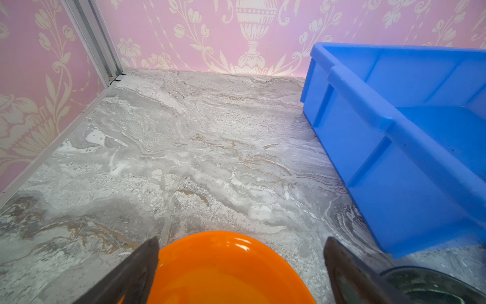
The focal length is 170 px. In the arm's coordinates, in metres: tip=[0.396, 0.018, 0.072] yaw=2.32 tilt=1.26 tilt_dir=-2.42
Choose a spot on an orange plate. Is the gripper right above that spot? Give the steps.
Orange plate: pixel (223, 271)
Spot straight below the gripper: (236, 269)
Offset right in the image ≈ -0.010 m
Offset up in the image ≈ 0.000 m
Image right, in the arm's axes = (cos(yaw), sin(yaw)) = (cos(2.32), sin(2.32)) = (-0.681, 0.732)
Image up, in the arm's axes = (-sin(yaw), cos(yaw)) = (-0.732, -0.681)
Move = offset right × image right + offset up × image up = -0.010 × (-0.681, 0.732) + 0.000 × (-0.732, -0.681) = (0.007, -0.007) m
New position = tip + move = (0.396, 0.018) + (0.007, -0.007) = (0.403, 0.011) m
Length of the move = √(0.007² + (-0.007)²) = 0.010 m
Lined up (within 0.02 m)? 0.010 < 0.02, so yes
